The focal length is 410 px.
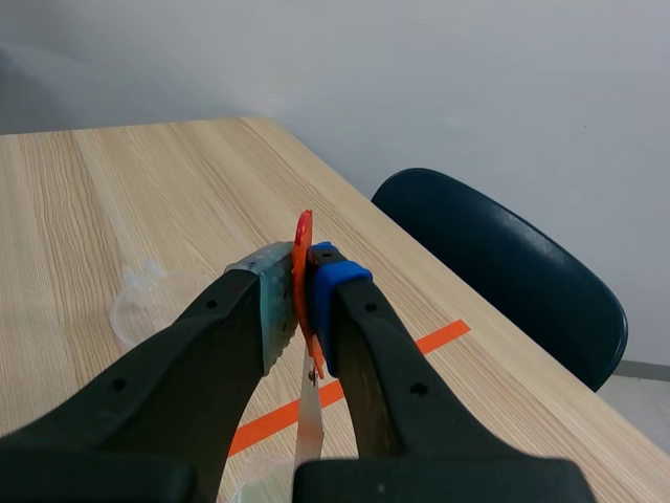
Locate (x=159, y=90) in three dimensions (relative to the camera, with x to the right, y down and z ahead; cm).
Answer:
(-40.0, -34.7, 89.3)

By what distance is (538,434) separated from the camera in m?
0.416

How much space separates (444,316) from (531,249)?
17.1 centimetres

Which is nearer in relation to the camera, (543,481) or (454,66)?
(543,481)

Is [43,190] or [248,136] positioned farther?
[248,136]

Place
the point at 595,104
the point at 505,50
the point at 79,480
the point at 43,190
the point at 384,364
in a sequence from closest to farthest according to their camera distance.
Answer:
the point at 79,480, the point at 384,364, the point at 43,190, the point at 505,50, the point at 595,104

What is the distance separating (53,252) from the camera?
1.637ft

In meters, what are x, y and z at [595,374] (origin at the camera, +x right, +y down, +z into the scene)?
(0.301, 0.150, 0.482)

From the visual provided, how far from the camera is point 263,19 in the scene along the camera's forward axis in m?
0.806

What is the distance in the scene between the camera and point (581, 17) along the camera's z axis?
79.0 centimetres

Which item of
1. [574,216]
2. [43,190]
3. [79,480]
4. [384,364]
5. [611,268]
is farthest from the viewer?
[611,268]

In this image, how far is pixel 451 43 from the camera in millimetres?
825

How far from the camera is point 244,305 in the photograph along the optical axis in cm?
9.1

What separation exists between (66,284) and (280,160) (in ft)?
1.406

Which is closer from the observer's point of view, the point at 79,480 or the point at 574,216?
the point at 79,480

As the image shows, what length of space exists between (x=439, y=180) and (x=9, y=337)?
0.596 metres

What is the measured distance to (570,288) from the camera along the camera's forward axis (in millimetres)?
534

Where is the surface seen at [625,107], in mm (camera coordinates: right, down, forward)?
(629, -314, 897)

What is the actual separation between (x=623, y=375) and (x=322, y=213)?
4.676ft

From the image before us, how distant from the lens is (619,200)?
1044 millimetres

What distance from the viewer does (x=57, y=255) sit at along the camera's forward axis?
0.495 m

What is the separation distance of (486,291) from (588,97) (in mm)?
583

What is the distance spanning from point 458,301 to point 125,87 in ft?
2.729
